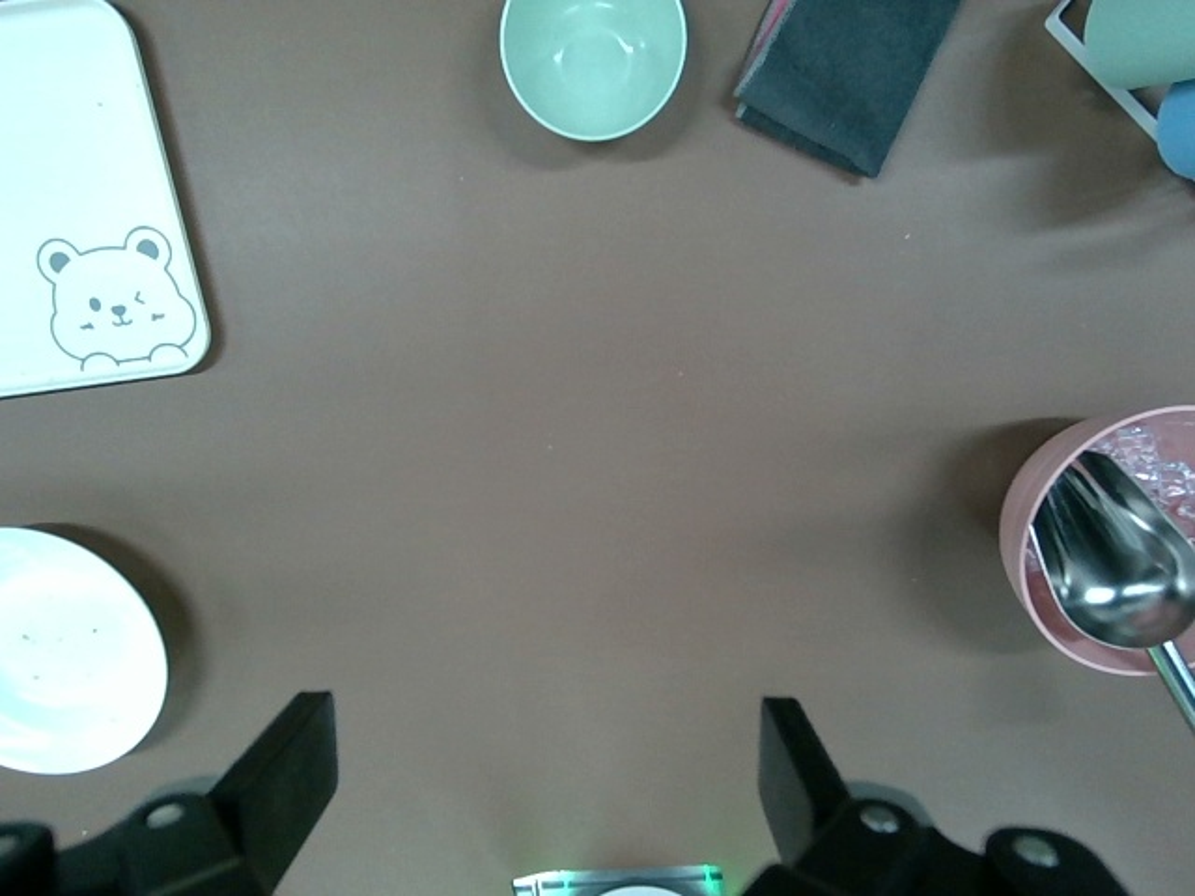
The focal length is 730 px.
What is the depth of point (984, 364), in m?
0.552
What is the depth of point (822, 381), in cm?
55.7
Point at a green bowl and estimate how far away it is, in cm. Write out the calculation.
Location: (590, 66)
Opposite edges: (505, 70), (680, 70)
Apparent size = 680 - 505 = 175 px
Physical size ≈ 11.5 cm
Depth = focal length × physical size / apparent size = 730 × 11.5 / 175 = 48.0 cm
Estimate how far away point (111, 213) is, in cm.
53.1
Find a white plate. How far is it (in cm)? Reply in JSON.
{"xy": [81, 639], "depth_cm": 60.7}
